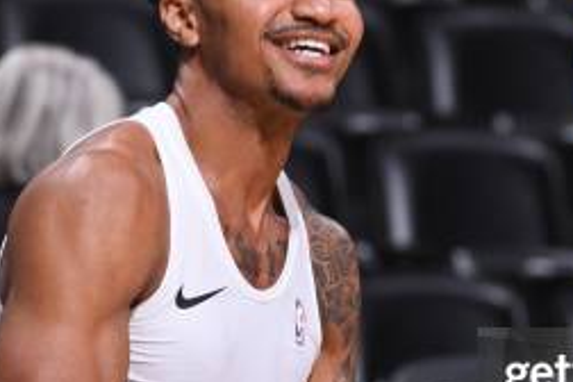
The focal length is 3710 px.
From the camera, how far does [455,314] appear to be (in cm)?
833

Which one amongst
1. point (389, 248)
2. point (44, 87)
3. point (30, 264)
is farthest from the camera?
point (389, 248)

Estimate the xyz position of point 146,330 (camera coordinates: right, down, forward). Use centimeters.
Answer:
(-15, 15, 398)

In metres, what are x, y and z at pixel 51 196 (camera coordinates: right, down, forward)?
(-0.24, 0.01, 3.86)

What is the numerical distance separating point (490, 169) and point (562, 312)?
1.08 m

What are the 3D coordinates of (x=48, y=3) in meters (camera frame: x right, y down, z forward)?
(-0.61, -0.48, 9.60)

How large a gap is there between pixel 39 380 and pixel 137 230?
0.78 ft

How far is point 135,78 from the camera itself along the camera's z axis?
9594 millimetres

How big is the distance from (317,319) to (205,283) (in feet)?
1.17

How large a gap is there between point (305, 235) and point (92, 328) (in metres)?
0.73

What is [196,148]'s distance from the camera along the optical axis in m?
4.28

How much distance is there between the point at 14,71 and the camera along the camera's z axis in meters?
6.40

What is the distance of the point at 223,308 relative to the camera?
13.3ft

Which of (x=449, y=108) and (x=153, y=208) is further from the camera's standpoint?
(x=449, y=108)

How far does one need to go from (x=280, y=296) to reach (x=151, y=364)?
0.26m

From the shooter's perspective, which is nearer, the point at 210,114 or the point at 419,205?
the point at 210,114

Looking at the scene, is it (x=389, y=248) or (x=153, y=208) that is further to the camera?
(x=389, y=248)

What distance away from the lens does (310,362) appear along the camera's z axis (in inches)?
171

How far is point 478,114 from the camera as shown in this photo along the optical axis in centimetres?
1034

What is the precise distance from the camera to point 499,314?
8380 mm

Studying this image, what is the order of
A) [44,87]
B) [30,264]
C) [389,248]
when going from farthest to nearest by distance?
[389,248]
[44,87]
[30,264]

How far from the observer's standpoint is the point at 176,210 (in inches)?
160

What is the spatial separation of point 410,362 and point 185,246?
395 cm
